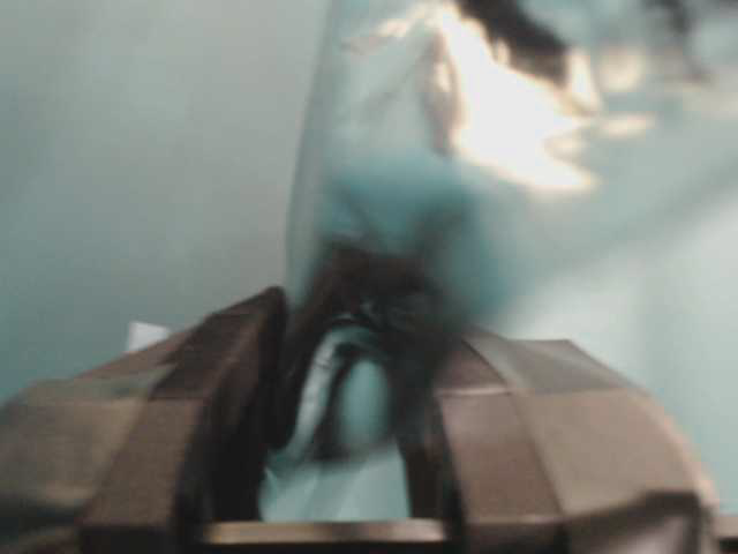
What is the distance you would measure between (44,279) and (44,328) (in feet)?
0.051

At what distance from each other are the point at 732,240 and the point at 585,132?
0.218 feet

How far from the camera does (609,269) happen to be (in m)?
0.252

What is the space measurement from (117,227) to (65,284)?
24mm

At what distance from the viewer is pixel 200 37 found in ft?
0.879

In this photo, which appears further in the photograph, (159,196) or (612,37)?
(612,37)

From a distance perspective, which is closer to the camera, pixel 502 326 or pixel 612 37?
pixel 502 326

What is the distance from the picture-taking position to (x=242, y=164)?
9.66 inches

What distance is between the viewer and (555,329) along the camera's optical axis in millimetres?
236

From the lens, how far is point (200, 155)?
244mm

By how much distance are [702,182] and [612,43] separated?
0.071m

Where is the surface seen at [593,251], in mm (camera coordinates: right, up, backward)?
(83, 7, -254)

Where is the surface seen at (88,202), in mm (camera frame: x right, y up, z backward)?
(-83, 22, -228)

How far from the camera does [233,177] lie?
0.795 feet

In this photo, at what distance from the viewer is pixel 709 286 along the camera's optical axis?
254 mm

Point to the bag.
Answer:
(496, 128)

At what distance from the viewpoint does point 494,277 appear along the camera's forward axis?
0.243m
